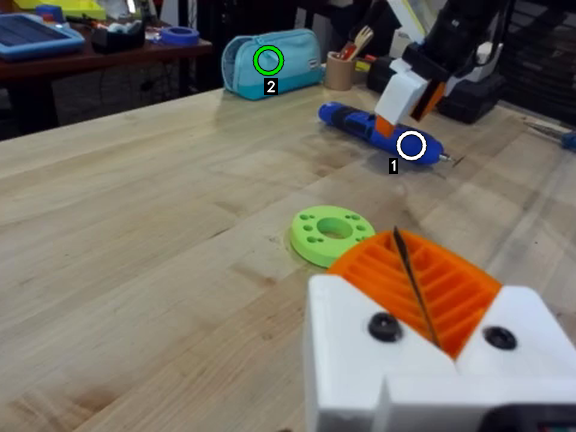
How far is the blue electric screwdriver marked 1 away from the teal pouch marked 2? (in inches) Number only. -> 11.4
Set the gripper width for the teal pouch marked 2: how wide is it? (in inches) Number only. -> 3.9
